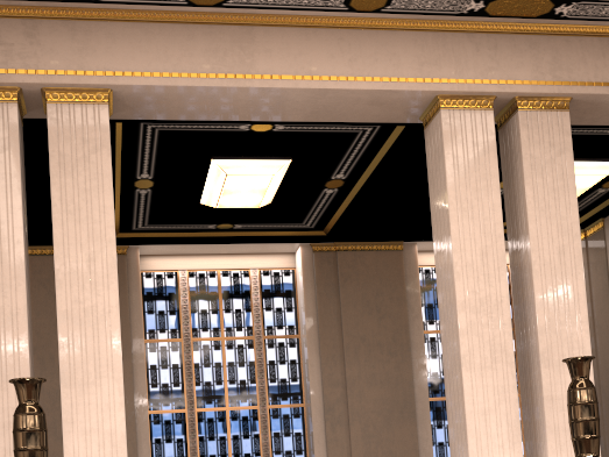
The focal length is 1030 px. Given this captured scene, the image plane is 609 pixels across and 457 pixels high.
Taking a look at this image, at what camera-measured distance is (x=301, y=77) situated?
12880 millimetres

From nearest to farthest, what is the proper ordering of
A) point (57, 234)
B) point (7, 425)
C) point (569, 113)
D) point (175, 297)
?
point (7, 425), point (57, 234), point (569, 113), point (175, 297)

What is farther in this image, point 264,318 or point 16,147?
point 264,318

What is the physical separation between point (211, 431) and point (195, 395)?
2.43ft

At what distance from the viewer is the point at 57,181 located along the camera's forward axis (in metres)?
12.1

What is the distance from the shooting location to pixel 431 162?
1366 centimetres

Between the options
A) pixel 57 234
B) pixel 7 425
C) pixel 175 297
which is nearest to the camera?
pixel 7 425

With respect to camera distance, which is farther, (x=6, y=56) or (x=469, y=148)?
(x=469, y=148)

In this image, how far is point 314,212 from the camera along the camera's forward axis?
1823 cm

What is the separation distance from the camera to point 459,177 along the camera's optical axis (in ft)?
43.0

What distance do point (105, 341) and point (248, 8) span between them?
428 centimetres

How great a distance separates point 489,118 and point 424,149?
6.10ft

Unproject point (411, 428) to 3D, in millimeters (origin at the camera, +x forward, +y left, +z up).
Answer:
(18940, -2013, -3716)

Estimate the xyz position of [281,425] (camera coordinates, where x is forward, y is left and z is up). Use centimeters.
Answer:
(1916, 45, -369)

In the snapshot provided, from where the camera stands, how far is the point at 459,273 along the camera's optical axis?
502 inches

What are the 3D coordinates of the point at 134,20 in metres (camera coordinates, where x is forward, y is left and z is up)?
(12.69, 1.97, 2.36)

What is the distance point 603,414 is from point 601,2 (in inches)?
339

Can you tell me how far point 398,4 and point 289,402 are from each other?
880cm

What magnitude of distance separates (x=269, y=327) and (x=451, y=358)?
7.32 metres

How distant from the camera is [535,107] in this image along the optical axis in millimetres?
13573

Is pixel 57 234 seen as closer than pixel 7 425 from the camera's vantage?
No

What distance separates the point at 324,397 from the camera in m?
18.8

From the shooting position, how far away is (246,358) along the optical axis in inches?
764
